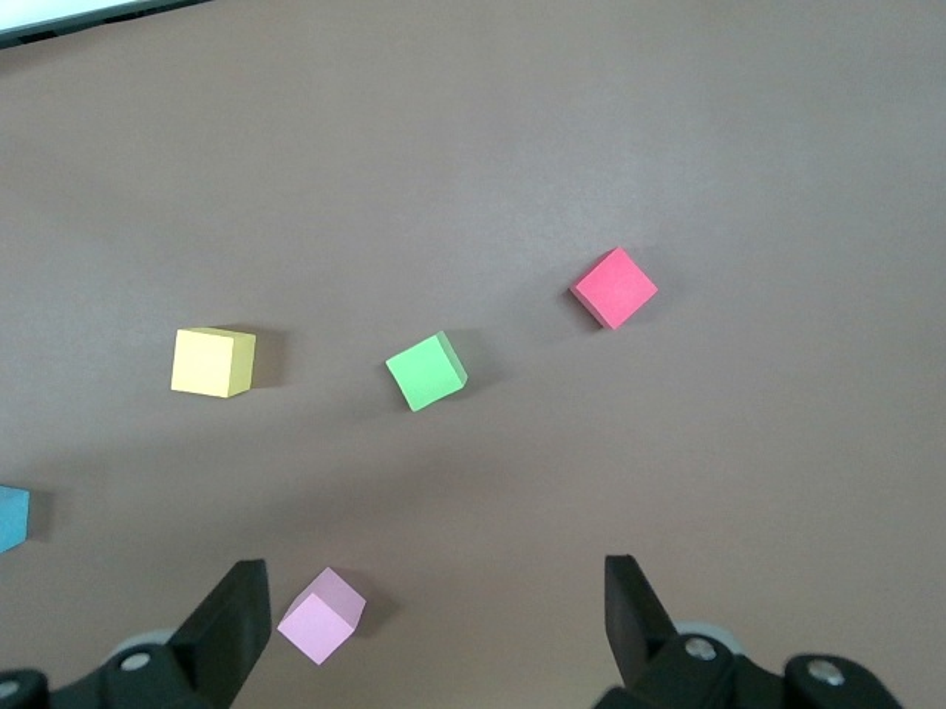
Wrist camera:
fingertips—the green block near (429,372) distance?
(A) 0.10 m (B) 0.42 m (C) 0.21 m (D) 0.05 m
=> B
